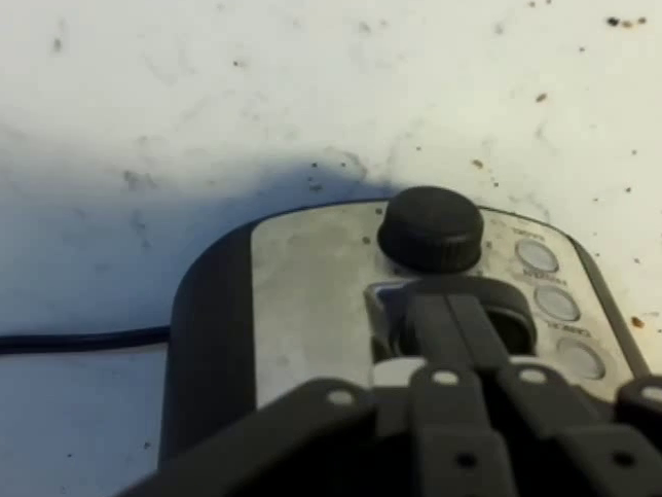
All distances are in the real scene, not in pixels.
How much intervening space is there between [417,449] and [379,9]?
14.0 centimetres

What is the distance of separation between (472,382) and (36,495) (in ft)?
0.86

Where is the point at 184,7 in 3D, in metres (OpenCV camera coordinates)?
(-0.040, -0.065, 0.206)

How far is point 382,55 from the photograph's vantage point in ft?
0.71

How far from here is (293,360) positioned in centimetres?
17.0

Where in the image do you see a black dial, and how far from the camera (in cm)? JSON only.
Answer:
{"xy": [429, 229], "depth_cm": 19.4}

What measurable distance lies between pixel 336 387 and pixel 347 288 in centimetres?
7.1

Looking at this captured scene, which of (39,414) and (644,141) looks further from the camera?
(39,414)

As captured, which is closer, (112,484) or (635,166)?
(635,166)

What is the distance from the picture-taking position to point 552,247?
0.22m

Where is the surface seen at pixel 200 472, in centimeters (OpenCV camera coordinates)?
(-1.7, 2.9, 9.6)

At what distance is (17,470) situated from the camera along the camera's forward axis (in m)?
0.31

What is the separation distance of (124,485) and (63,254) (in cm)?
12.4

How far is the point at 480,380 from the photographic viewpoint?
0.14m

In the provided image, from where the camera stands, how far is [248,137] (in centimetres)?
22.9

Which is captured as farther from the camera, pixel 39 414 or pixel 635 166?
pixel 39 414

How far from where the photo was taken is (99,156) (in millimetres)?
230

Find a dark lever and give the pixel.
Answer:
(490, 290)

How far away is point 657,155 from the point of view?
242 mm
